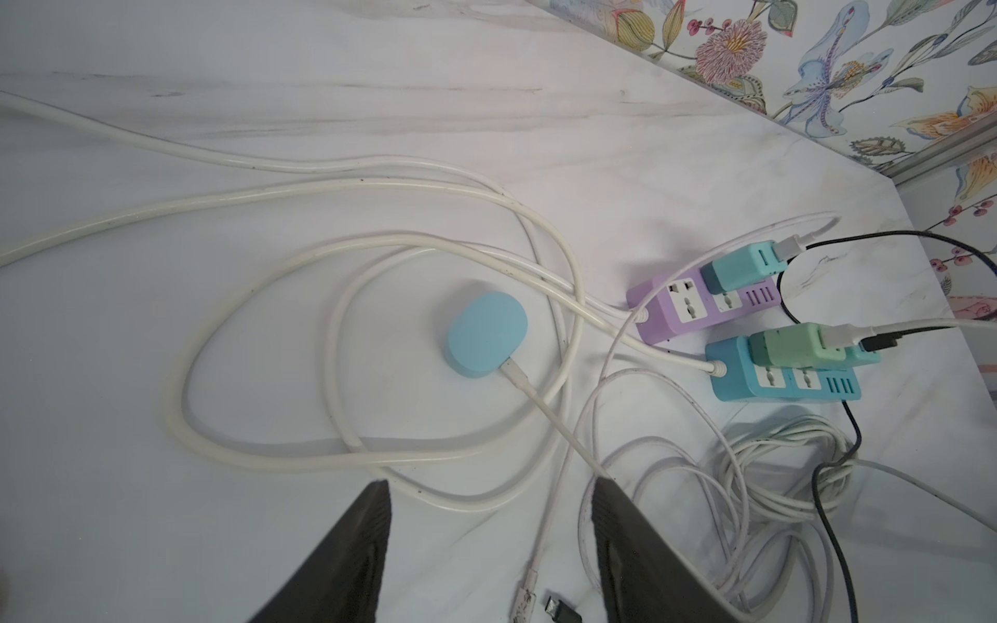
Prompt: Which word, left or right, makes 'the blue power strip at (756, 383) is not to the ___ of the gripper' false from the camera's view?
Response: right

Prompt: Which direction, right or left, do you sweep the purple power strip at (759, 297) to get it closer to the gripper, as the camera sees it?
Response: left

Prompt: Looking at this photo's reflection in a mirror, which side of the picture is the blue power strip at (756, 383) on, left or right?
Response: left

